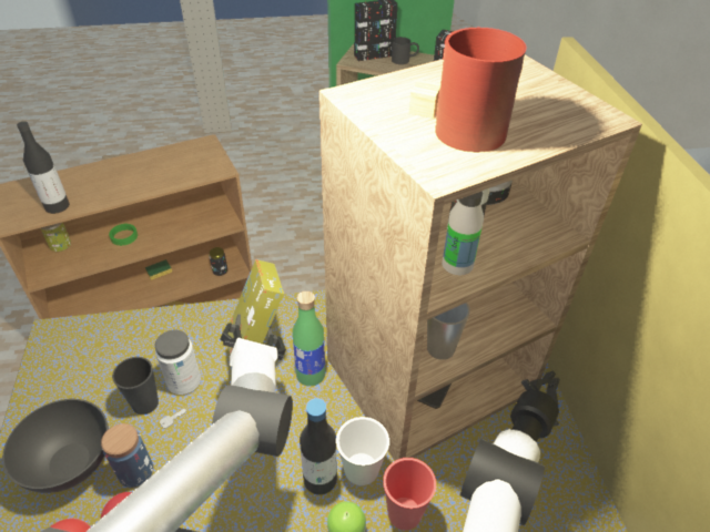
Prompt: I'd like to know the distance between the surface at <9, 227> and the cup at <362, 448>. Measure in centimeters. Answer in JSON.
Response: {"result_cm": 139.7}

Prompt: What's the length of the vector from the box at <259, 303> to the surface at <53, 425>, in centimeters? Answer in JSON.
Response: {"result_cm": 44.8}

Prompt: Tell which is farther away: the surface at <9, 227> or the cup at <362, 448>. Answer in JSON.
Response: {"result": "surface at <9, 227>"}

Prompt: Distance between the surface at <334, 474> and the bottle at <318, 450> please
Measure in centimeters. Answer in JSON.
Response: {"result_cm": 10.7}

Prompt: From the camera, how far is the surface at <90, 265>, in centimeters? Answer in JSON.
Response: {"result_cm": 207.6}

Prompt: Say the depth of the box at <259, 303>. Measure in centimeters. Answer in JSON.
Response: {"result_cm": 104.7}

Prompt: Next, the distance between the surface at <517, 328> and the surface at <347, 431>. Measure in centimeters. Answer in JSON.
Response: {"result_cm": 34.6}

